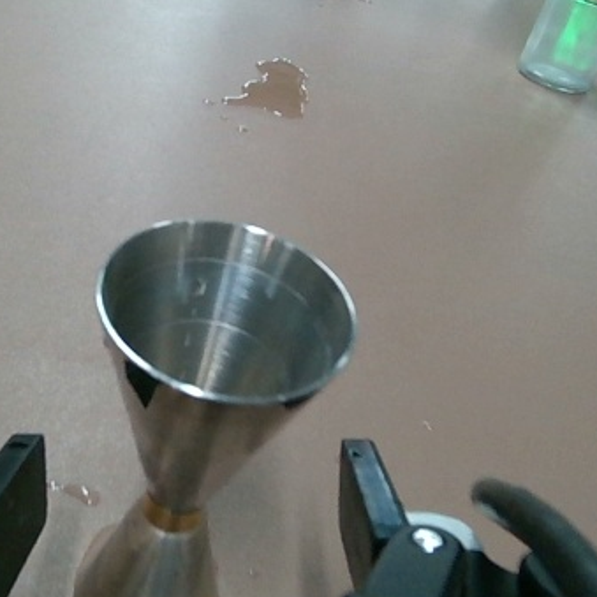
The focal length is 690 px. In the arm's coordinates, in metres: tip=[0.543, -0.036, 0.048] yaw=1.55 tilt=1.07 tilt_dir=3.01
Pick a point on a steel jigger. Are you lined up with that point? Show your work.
Steel jigger: pixel (226, 328)
Going straight down, the gripper lands at: (191, 487)
Error right in the picture: about 0.001 m
Error up in the picture: about 0.006 m
Picture right, in the arm's axes = (cos(yaw), sin(yaw)) = (cos(1.55), sin(1.55)) = (0.021, 1.000)
Picture up, in the arm's axes = (-sin(yaw), cos(yaw)) = (-1.000, 0.021)
Move = error right * picture right + error up * picture up = 0.001 * (0.021, 1.000) + 0.006 * (-1.000, 0.021) = (-0.006, 0.001) m
Target = tip + move = (0.543, -0.036) + (-0.006, 0.001) = (0.537, -0.035) m
Length of the move = sqrt((-0.006)^2 + 0.001^2) = 0.006 m
Lined up (within 0.02 m)? 0.006 < 0.02, so yes
